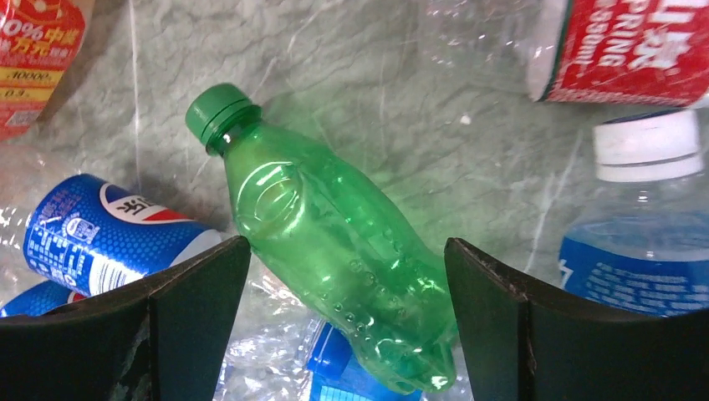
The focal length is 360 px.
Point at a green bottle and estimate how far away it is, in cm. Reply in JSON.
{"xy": [335, 241], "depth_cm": 14.3}
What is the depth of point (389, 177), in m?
0.19
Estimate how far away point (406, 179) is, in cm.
18.6
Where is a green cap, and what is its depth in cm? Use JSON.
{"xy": [222, 100], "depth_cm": 15.5}
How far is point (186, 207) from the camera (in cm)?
21.8
